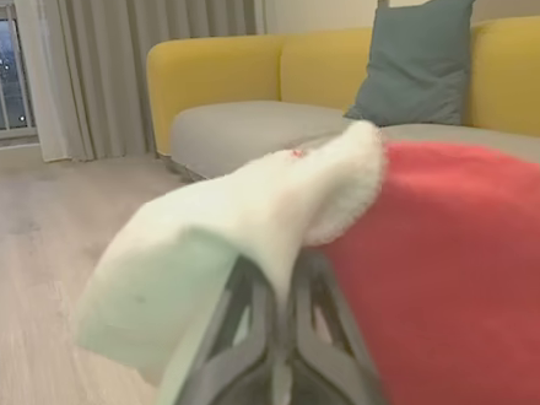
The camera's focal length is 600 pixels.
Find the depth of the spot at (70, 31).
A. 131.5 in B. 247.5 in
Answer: A
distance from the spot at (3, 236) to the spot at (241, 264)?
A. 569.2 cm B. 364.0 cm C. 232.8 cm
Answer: C
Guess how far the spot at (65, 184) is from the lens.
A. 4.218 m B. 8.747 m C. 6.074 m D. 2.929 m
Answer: D
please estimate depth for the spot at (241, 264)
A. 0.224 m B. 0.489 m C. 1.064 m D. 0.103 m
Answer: D
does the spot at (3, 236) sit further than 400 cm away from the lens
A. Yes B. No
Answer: B
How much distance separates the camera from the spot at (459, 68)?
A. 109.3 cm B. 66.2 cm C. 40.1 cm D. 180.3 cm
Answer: D
